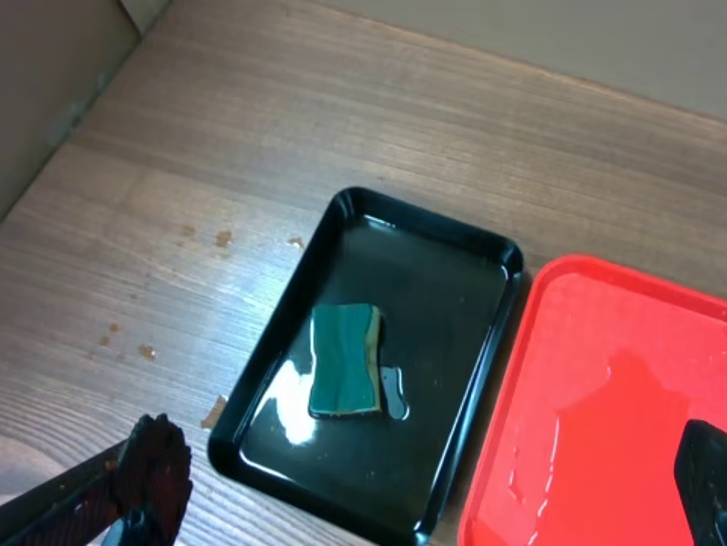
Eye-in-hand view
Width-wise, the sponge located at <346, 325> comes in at 2.0 inches.
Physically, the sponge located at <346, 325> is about 3.6 inches in length.
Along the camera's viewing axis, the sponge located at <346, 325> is 16.7 inches out.
